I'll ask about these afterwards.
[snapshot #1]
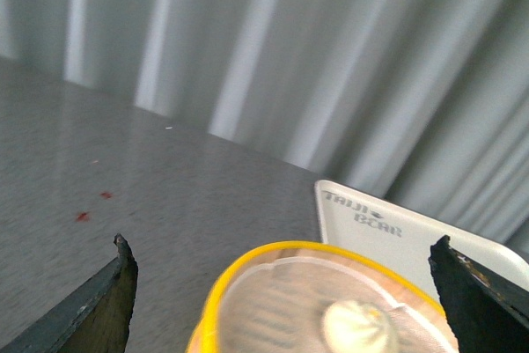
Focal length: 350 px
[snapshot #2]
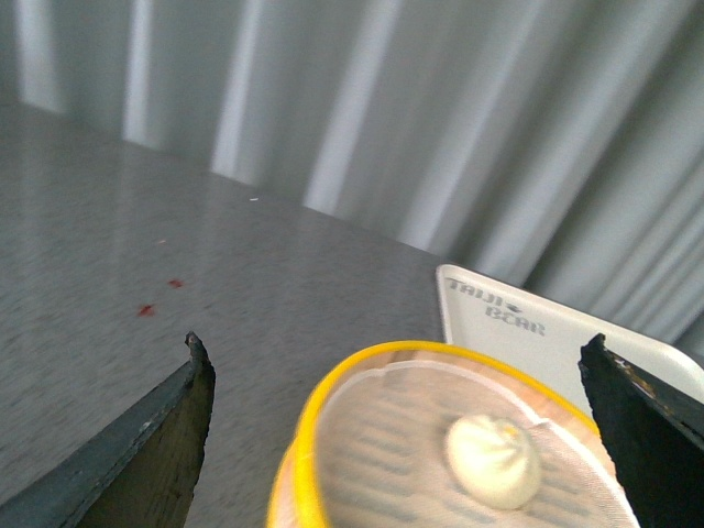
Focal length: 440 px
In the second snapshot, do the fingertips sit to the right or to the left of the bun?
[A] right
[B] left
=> [B] left
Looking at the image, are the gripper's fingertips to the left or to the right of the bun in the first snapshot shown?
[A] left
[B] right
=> [A] left
